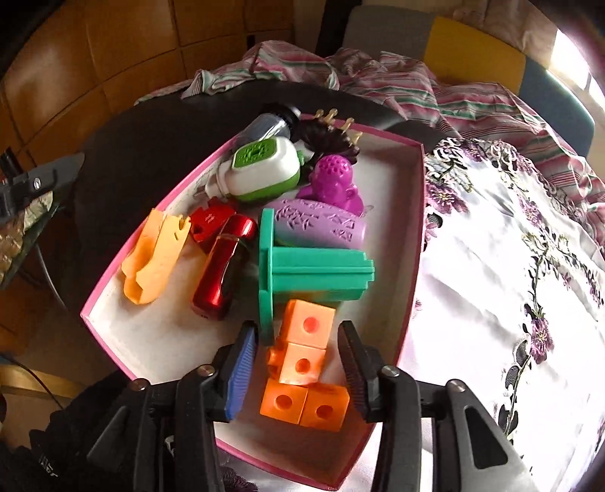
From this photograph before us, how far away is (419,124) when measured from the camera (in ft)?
1.035

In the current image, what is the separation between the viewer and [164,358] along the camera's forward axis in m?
0.123

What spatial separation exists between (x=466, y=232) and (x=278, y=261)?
0.187 m

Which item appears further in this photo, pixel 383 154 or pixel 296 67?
pixel 296 67

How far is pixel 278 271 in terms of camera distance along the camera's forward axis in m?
0.115

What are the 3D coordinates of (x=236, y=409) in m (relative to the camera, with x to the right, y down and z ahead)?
(-0.022, 0.052, 0.070)

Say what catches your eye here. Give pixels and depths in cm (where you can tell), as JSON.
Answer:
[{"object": "white embroidered cloth", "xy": [511, 284]}, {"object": "green spool", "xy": [303, 268], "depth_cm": 11.6}, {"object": "pink-rimmed box", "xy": [414, 212], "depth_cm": 16.6}, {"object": "red bottle", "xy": [223, 265], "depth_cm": 13.1}]

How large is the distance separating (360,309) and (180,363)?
0.387ft

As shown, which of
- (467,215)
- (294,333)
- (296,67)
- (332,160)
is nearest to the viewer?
(294,333)

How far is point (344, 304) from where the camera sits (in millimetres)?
142

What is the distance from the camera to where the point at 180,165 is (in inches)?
9.73

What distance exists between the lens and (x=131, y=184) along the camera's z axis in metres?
0.238

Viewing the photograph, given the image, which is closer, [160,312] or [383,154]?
[160,312]

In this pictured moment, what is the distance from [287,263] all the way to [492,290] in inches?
7.07

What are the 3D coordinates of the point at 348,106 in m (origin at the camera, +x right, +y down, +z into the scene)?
(0.093, -0.284, 0.341)

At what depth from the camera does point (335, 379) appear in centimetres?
11.7

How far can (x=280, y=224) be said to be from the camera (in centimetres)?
14.2

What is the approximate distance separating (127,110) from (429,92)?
970mm
